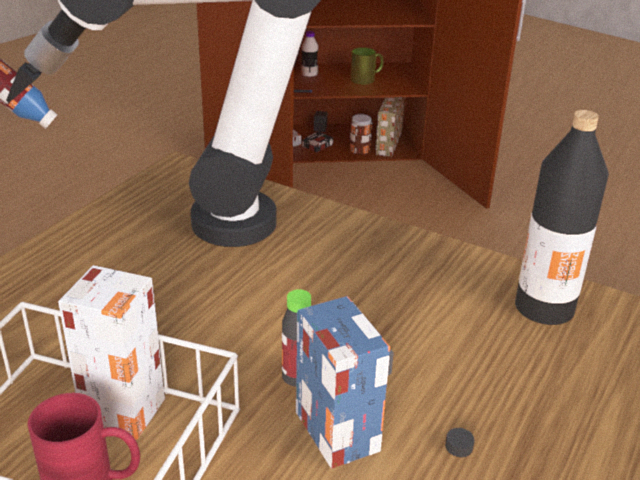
Prompt: Quick one: the surface at 553,280 nearer the lens than the cap seen at 459,442?
Response: No.

Prompt: which one is more distant the box seen at 341,380 or the bottle seen at 562,224
Response: The bottle.

Prompt: Find which of the surface at 516,244 and the surface at 107,375 lies farther from the camera.
Response: The surface at 516,244.

Prompt: What distance separates the surface at 573,280 from the camera?
Response: 115 centimetres.

